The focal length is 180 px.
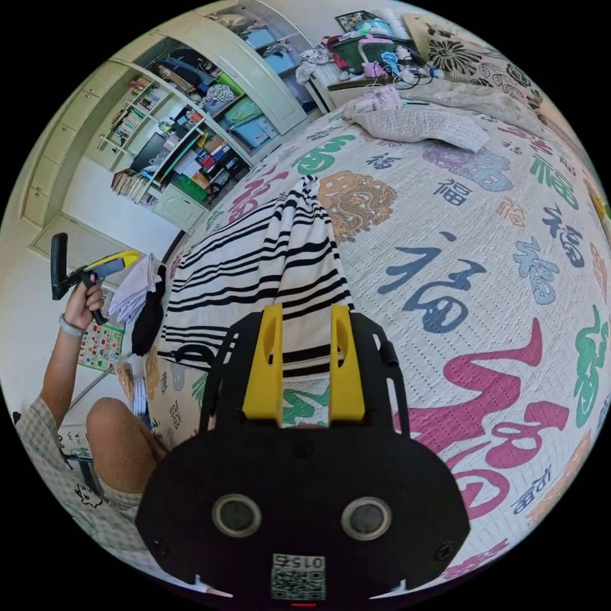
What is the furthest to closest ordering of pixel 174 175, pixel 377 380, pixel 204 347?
pixel 174 175, pixel 204 347, pixel 377 380

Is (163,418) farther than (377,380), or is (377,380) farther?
(163,418)

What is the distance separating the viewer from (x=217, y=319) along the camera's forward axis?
0.941 ft

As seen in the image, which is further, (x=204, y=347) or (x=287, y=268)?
(x=204, y=347)

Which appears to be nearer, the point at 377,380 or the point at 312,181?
the point at 377,380

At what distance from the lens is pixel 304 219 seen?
24.4cm

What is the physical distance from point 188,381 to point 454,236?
1.552 feet

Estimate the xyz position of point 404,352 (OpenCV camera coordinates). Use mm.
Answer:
(87, 37, 142)

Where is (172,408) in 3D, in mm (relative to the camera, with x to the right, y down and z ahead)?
(-316, 231, 310)

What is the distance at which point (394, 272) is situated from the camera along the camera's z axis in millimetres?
168

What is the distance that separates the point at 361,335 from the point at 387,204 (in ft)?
0.66

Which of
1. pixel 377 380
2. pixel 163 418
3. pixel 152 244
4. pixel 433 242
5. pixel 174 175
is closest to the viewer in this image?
pixel 377 380

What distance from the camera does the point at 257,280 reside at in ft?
0.86

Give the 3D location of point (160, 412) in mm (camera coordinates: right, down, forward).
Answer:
(-410, 287, 349)

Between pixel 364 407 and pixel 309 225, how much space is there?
0.24 m

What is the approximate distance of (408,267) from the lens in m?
0.16

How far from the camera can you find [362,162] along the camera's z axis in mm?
249

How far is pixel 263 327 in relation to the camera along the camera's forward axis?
0.09m

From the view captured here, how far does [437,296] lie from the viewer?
0.460 feet

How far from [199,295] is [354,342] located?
1.177ft

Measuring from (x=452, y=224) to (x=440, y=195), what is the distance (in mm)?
55

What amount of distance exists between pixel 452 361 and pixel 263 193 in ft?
1.52

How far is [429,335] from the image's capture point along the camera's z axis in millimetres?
135
